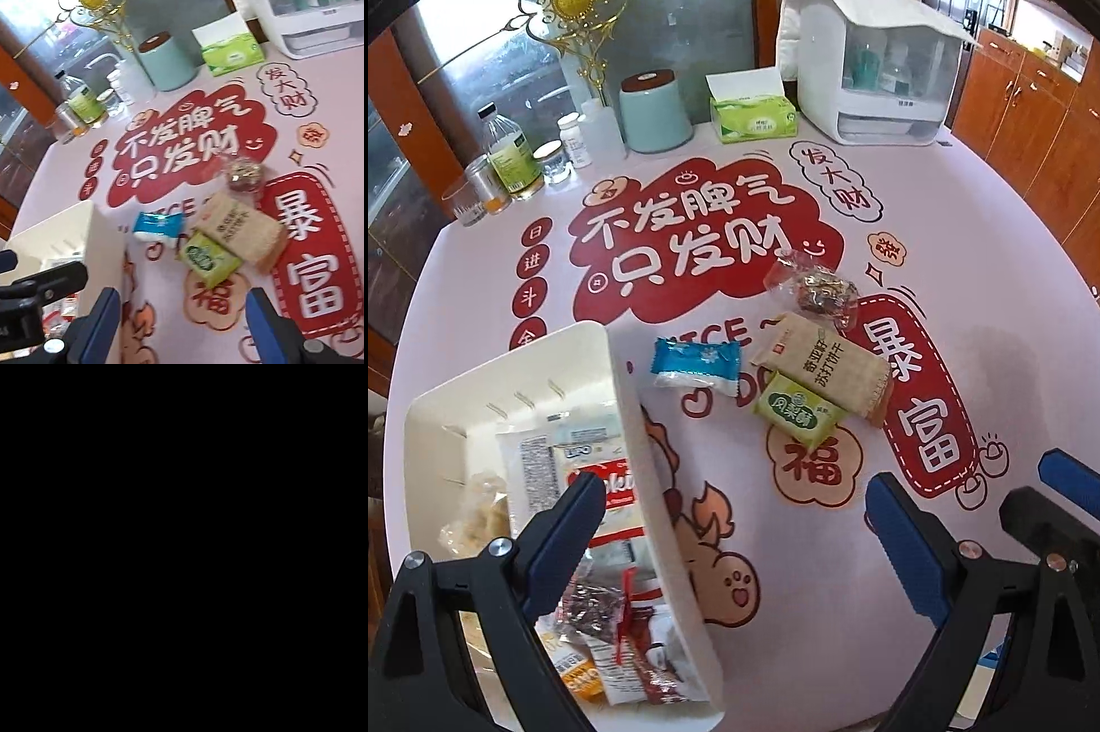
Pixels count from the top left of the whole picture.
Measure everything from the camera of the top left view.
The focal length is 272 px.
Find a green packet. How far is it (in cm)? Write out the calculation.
Pixel: (208, 258)
Edge pixels: (197, 275), (220, 244)
Size in the image = √((220 − 197)² + (275 − 244)²) = 39 px
Real size ≈ 4.4 cm
Distance = focal length × real size / size in the image = 272 × 4.4 / 39 = 30.7 cm
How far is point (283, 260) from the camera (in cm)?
28.5
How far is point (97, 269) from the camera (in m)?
0.319
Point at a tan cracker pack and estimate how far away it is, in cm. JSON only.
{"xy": [244, 232], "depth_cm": 31.1}
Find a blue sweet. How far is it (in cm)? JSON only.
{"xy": [160, 227], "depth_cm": 37.0}
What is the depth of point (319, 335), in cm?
22.4
